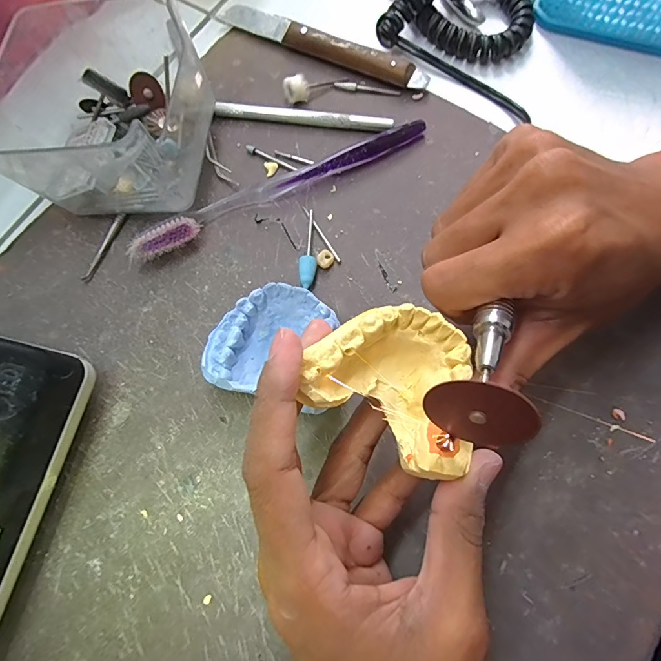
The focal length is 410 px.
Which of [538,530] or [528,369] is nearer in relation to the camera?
[528,369]

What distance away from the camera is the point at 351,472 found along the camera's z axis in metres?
0.16

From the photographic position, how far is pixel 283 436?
0.409 feet

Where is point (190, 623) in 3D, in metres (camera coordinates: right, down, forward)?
(-0.066, 0.137, 0.190)

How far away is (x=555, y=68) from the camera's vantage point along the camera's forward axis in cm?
27.7

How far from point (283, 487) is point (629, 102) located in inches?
12.76

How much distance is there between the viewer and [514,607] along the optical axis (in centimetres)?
18.9

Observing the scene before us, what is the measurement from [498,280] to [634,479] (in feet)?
0.48

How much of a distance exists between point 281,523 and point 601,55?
0.35m

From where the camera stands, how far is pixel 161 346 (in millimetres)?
226

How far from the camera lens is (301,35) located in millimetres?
269

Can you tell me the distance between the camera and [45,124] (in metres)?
0.23

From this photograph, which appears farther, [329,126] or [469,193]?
[329,126]

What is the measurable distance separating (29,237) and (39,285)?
0.03 meters

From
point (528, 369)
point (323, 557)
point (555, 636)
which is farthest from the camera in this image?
point (555, 636)

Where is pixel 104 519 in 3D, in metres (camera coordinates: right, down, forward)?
(-0.113, 0.094, 0.202)

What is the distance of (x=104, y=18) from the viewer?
215 millimetres

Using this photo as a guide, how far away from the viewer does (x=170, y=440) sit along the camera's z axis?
21.2 centimetres

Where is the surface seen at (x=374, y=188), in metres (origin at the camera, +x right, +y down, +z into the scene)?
(0.027, -0.088, 0.250)

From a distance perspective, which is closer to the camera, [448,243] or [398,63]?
[448,243]

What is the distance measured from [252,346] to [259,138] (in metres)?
0.14

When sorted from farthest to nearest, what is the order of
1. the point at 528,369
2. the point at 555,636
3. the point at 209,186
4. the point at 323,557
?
the point at 209,186, the point at 555,636, the point at 528,369, the point at 323,557

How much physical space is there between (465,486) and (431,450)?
16mm
